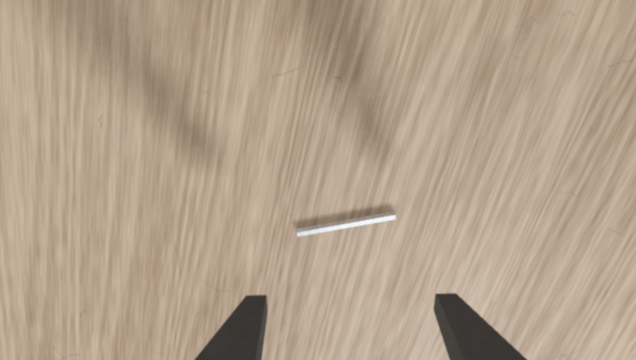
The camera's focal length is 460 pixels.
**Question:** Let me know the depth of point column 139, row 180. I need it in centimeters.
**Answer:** Its depth is about 14.9 cm.

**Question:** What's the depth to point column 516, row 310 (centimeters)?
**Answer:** About 17.4 cm.

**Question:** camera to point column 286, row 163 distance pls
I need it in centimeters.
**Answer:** That's 14.8 cm.

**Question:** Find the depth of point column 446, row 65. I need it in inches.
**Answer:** Approximately 5.4 in.

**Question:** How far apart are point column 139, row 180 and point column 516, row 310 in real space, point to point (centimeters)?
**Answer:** Around 14.5 cm, point to point.

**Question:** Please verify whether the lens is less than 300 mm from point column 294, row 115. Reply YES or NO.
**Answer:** YES

